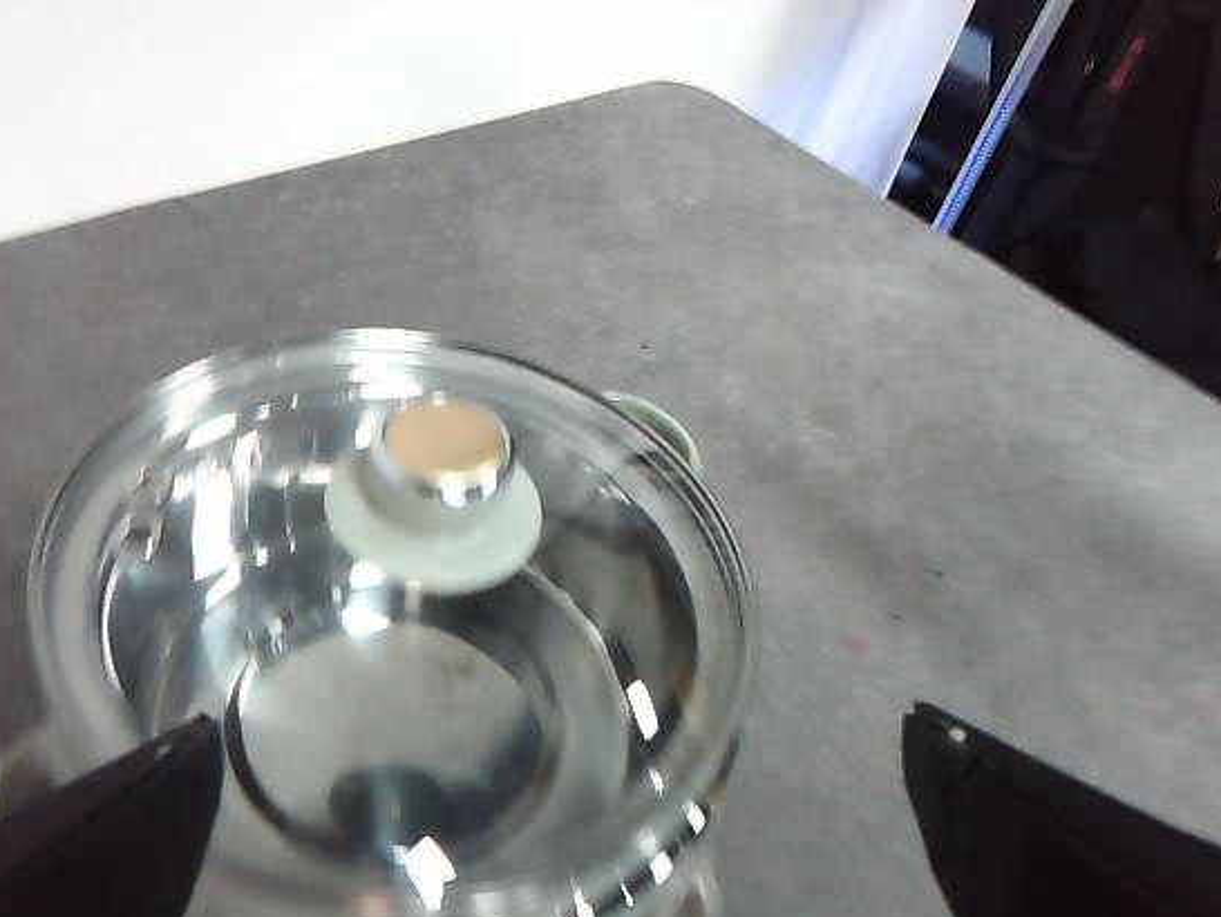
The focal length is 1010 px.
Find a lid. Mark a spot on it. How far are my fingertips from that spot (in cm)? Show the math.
Where the fingertips would meet: pixel (563, 743), depth: about 13.3 cm
Lid: pixel (405, 638), depth: about 45.8 cm
Ahead = object depth - fingertip depth = 45.8 - 13.3 = 32.5 cm
Right of the fingertips: about -7.1 cm
Down from the fingertips: about 1.8 cm
Total distance = sqrt(ahead^2 + right^2 + down^2) = sqrt(32.5^2 + (-7.1)^2 + 1.8^2) = 33.3 cm
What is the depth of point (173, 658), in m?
0.362
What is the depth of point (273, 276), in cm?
66.5
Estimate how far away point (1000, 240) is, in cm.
145.3
